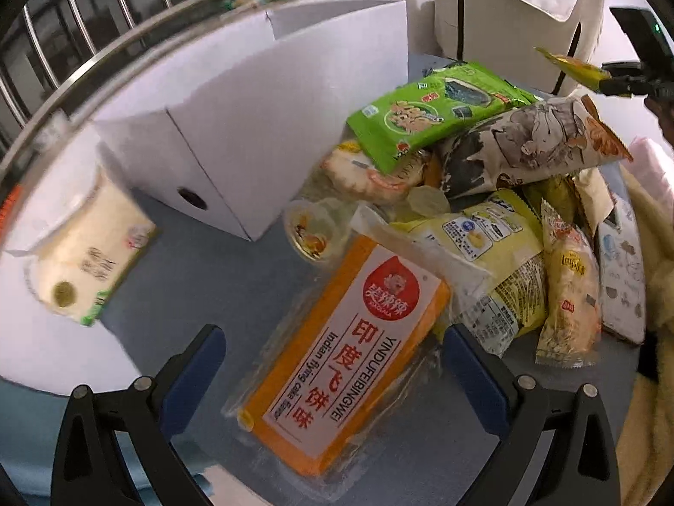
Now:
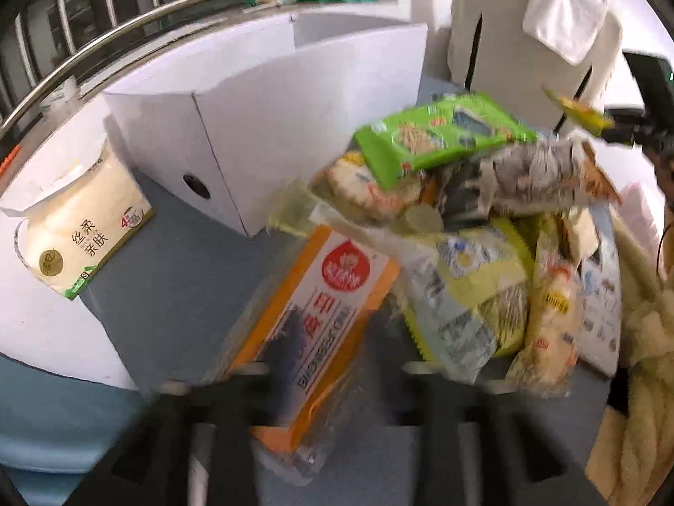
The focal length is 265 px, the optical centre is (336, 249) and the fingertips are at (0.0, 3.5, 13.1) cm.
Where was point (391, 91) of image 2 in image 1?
[378, 72]
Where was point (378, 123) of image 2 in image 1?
[368, 106]
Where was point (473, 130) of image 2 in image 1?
[467, 100]
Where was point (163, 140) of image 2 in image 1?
[153, 158]
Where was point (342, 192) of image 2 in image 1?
[341, 182]
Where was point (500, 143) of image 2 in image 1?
[497, 109]
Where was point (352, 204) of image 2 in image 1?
[352, 193]
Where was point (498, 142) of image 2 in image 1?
[495, 108]
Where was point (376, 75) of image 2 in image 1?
[360, 58]
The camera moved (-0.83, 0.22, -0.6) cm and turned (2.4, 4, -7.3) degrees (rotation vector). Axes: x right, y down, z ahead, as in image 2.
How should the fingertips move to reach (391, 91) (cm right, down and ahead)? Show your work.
Match in image 1: (378, 72)
Lens distortion: too large to triangulate
Depth ≈ 23.9 cm
Right of the camera ≈ 5.7 cm
Down from the camera ≈ -16.6 cm
From the fingertips = (right, down, depth) − fingertips = (5.7, -16.6, 23.9) − (0.0, 3.5, 13.1) = (5.7, -20.1, 10.8) cm
If I closed now, would that point be between the fingertips? no
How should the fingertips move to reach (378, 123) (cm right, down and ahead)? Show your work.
Match in image 1: (368, 106)
Lens distortion: too large to triangulate
Depth ≈ 21.3 cm
Right of the camera ≈ 3.7 cm
Down from the camera ≈ -11.2 cm
From the fingertips = (right, down, depth) − fingertips = (3.7, -11.2, 21.3) − (0.0, 3.5, 13.1) = (3.7, -14.7, 8.2) cm
If I closed now, would that point be between the fingertips? no
